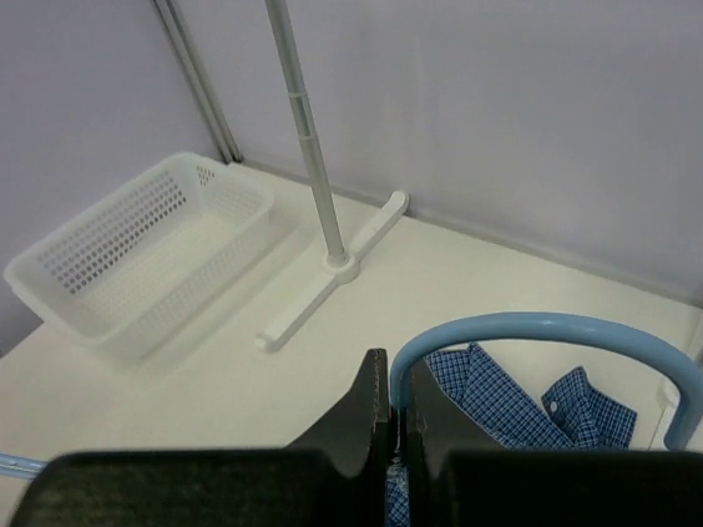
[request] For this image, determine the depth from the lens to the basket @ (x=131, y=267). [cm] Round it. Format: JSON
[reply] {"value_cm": 84}
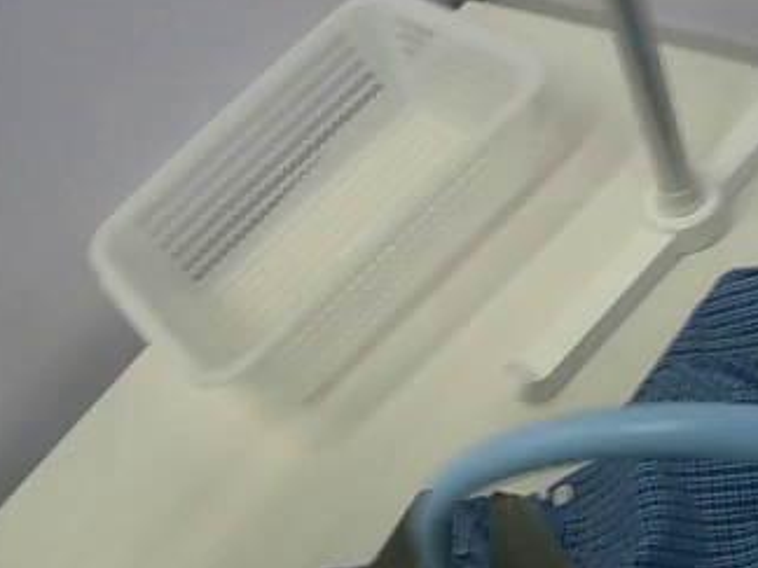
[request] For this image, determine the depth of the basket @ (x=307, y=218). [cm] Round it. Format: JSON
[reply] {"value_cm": 84}
